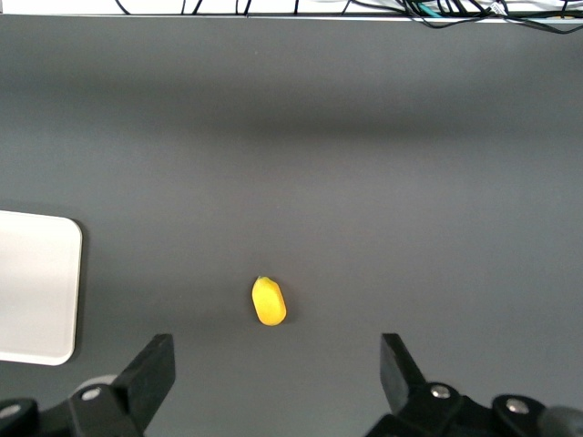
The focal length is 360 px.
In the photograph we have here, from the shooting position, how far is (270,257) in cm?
60.7

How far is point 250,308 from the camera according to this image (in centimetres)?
61.0

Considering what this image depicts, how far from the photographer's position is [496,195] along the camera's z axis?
60.5 cm

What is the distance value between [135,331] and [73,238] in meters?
0.186

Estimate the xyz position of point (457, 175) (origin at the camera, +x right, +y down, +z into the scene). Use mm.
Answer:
(267, -68, 603)

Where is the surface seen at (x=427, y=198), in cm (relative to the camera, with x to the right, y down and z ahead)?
(21.8, -2.8, 60.3)

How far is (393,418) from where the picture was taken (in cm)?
8.8

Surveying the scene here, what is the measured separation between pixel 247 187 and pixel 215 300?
20.0 centimetres

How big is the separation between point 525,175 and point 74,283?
0.770m

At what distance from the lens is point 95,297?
61.0cm

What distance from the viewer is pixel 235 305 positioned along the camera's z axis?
0.610m

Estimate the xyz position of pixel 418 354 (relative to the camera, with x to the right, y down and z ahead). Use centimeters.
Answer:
(21.8, 25.0, 65.3)

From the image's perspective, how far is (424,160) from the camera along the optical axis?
0.602m

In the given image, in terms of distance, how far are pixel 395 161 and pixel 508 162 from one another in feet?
0.615

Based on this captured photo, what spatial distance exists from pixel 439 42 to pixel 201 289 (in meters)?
0.570

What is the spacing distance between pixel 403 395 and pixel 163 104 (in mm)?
599

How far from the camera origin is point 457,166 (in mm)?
603

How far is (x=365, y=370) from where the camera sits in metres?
0.620
